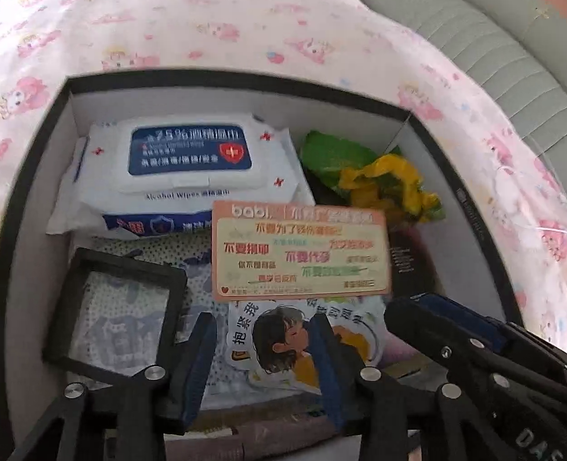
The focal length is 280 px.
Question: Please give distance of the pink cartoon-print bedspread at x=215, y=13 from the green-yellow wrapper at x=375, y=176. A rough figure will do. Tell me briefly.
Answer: 52 centimetres or so.

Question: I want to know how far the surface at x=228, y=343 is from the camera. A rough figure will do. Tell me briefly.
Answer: Roughly 13 centimetres.

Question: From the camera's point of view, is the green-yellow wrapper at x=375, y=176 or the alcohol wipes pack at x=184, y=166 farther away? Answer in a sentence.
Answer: The farther one is the green-yellow wrapper.

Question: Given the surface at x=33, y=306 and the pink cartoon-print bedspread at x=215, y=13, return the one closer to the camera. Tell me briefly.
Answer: The surface at x=33, y=306, by the look of it.

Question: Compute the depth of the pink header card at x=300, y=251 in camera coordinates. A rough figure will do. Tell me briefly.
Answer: About 16 centimetres.

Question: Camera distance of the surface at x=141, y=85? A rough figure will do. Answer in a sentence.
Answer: It's about 15 centimetres away.

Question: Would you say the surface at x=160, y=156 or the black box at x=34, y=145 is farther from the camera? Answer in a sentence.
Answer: The surface at x=160, y=156 is the more distant one.

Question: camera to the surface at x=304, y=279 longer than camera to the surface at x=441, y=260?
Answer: No

